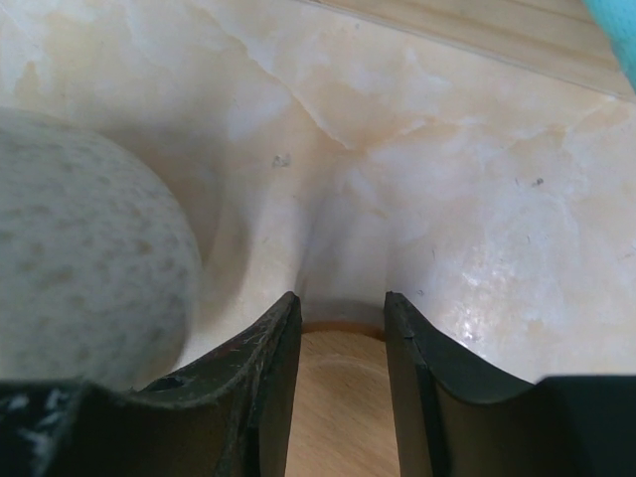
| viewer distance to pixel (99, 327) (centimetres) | 9.1 |
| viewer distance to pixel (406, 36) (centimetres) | 13.7 |
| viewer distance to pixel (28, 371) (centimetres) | 7.9 |
